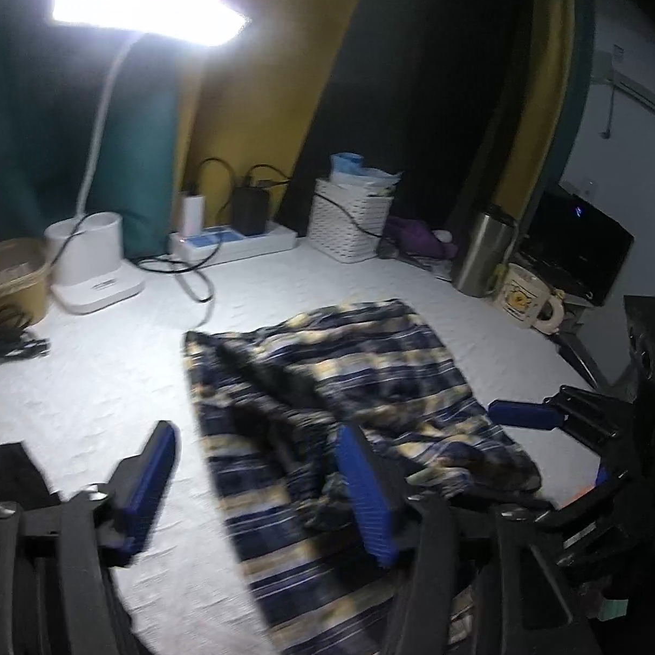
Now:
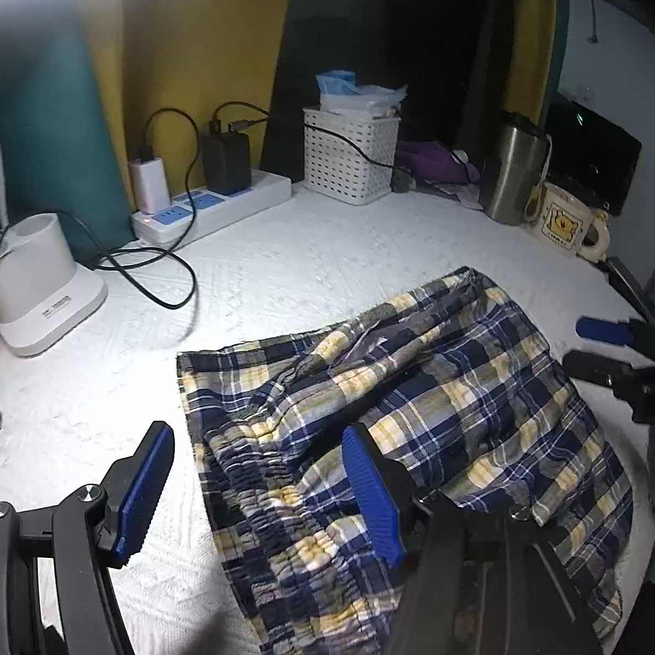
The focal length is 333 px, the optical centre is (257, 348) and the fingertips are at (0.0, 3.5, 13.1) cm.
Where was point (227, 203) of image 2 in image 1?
[244, 241]
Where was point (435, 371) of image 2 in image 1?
[362, 347]
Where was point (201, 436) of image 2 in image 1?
[199, 380]
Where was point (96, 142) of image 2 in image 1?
[162, 171]
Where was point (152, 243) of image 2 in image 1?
[183, 258]
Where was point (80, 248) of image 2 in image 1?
[129, 248]
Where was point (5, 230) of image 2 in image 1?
[82, 216]
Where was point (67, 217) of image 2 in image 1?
[128, 221]
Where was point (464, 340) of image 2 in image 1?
[389, 340]
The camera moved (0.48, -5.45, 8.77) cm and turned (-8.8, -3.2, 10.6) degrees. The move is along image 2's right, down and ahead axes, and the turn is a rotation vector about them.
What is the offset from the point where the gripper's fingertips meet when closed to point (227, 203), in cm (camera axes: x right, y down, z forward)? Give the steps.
Match in image 1: (244, 241)
Lens distortion: too large to triangulate
Depth ≈ 31.9 cm
Right of the camera ≈ -3.1 cm
Down from the camera ≈ -15.0 cm
From the fingertips = (right, down, depth) − fingertips = (-3.1, -15.0, 31.9) − (0.0, 3.5, 13.1) = (-3.1, -18.5, 18.8) cm
Between the fingers? no
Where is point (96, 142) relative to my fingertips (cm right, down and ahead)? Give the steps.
Match in image 1: (162, 171)
Lens distortion: too large to triangulate
Depth ≈ 20.2 cm
Right of the camera ≈ -12.6 cm
Down from the camera ≈ -16.2 cm
From the fingertips = (right, down, depth) − fingertips = (-12.6, -16.2, 20.2) − (0.0, 3.5, 13.1) = (-12.6, -19.7, 7.1) cm
Between the fingers? no
